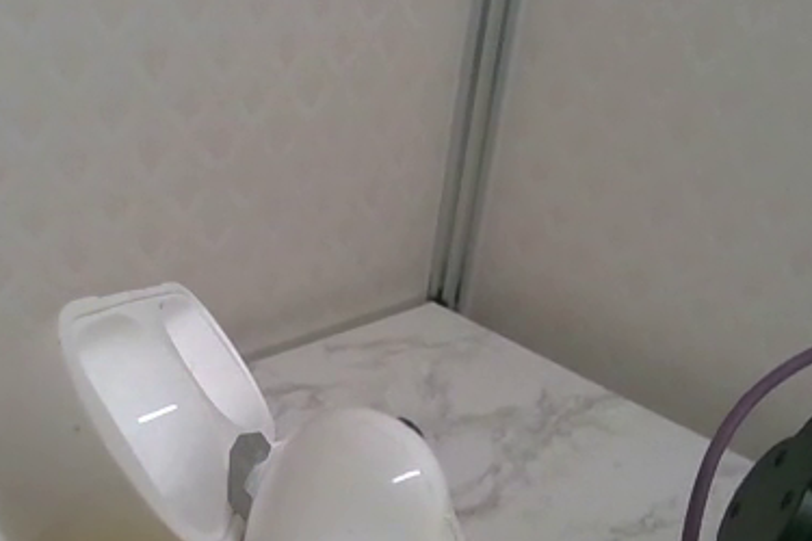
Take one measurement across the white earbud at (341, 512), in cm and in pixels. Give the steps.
True span ≈ 1.5 cm
Opposite edges: (250, 512), (449, 512)
Span in pixels = 449 − 250 = 199 px
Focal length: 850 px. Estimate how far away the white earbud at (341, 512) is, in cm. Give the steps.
Depth = focal length × true span ÷ span in pixels = 850 × 1.5 ÷ 199 = 6.4 cm
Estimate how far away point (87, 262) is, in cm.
64.9
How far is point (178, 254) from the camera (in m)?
0.706
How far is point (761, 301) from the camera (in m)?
0.730
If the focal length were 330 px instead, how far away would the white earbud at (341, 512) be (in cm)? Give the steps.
Depth = focal length × true span ÷ span in pixels = 330 × 1.5 ÷ 199 = 2.5 cm
